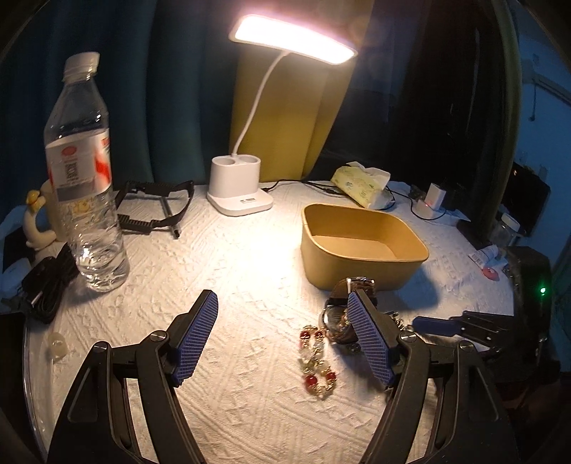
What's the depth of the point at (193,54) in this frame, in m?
0.253 m
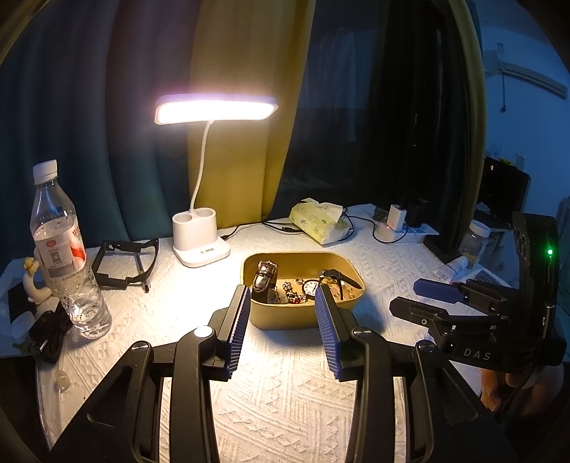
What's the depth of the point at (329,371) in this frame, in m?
0.215 m
